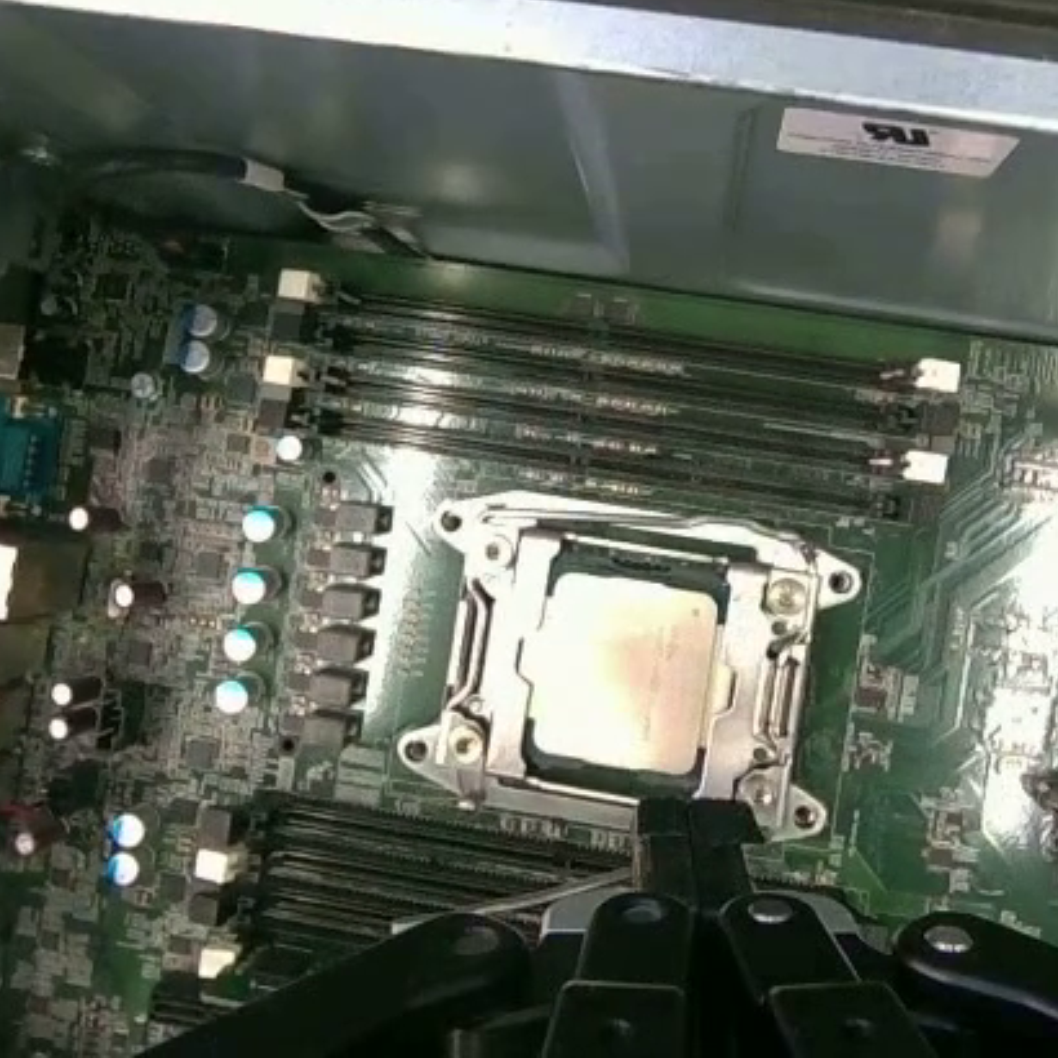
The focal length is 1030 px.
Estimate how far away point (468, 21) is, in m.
0.102
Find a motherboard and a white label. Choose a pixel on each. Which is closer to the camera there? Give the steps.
Motherboard: at (465, 561), depth ≈ 25.3 cm
White label: at (839, 135), depth ≈ 14.0 cm
Compare the depths: 14.0 < 25.3
Answer: white label
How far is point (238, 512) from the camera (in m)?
0.257
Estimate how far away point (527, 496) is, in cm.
25.2
